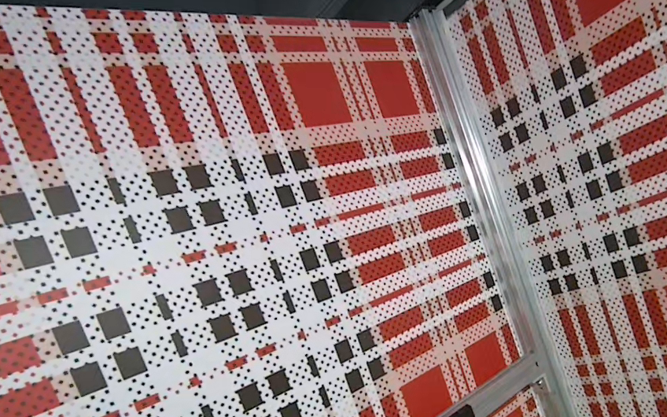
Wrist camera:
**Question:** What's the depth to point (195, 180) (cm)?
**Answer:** 58.4 cm

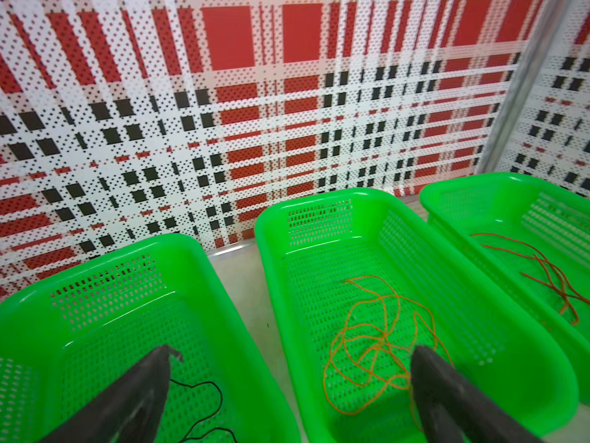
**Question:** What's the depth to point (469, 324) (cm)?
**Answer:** 33.5 cm

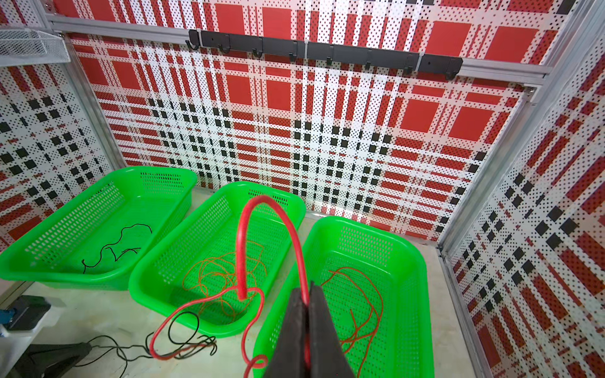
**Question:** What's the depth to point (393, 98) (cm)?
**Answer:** 51.3 cm

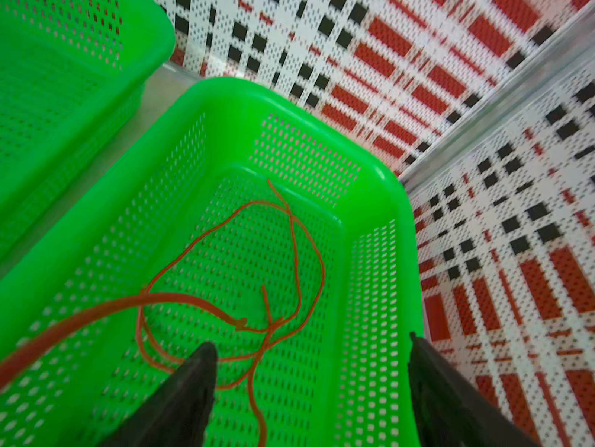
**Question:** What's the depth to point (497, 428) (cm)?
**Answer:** 5.8 cm

